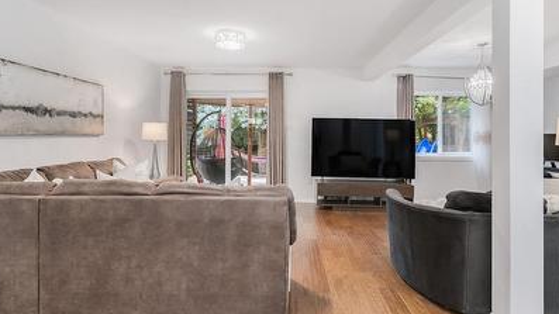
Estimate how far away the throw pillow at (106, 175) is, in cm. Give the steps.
Opposite edges: (94, 171), (117, 178)
Real size ≈ 26.6 cm
Apparent size = √((117 - 94)² + (178 - 171)²) = 24 px
Focal length ≈ 350 px
Distance from the camera = focal length × real size / apparent size = 350 × 26.6 / 24 = 387.9 cm
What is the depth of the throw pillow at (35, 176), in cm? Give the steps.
Opposite edges: (23, 180), (47, 180)
Real size ≈ 21.8 cm
Apparent size = 47 - 23 = 24 px
Distance from the camera = focal length × real size / apparent size = 350 × 21.8 / 24 = 317.9 cm
